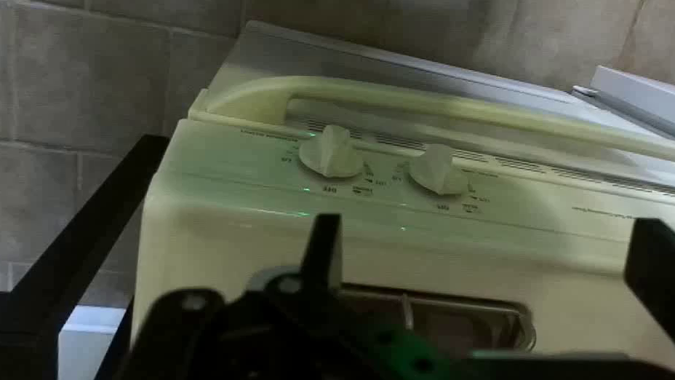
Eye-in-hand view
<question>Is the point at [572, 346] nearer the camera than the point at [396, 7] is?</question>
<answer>Yep</answer>
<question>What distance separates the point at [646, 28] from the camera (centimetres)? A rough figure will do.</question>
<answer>116</answer>
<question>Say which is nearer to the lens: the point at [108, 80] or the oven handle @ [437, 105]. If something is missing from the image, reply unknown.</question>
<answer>oven handle @ [437, 105]</answer>
